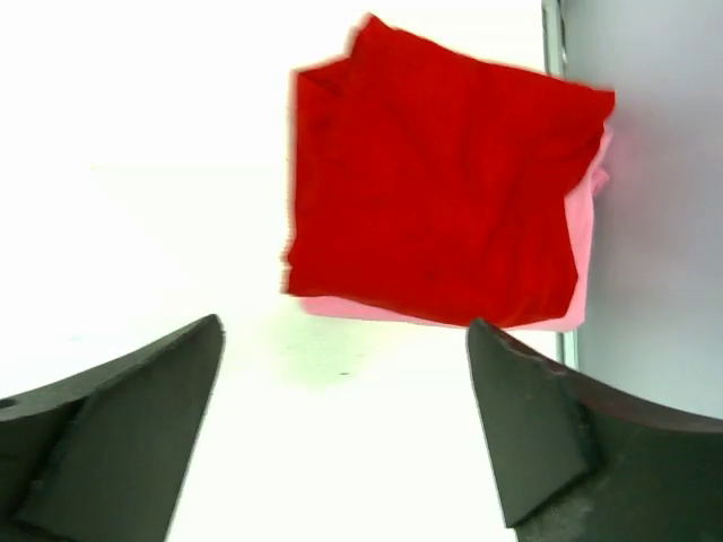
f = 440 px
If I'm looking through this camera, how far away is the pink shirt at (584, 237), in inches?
about 14.2in

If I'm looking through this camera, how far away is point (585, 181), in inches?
about 14.0in

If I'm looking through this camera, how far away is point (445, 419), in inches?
about 15.3in

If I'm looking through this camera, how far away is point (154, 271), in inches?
about 14.3in

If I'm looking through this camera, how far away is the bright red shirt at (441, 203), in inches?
about 14.0in

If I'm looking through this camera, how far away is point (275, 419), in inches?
about 14.7in

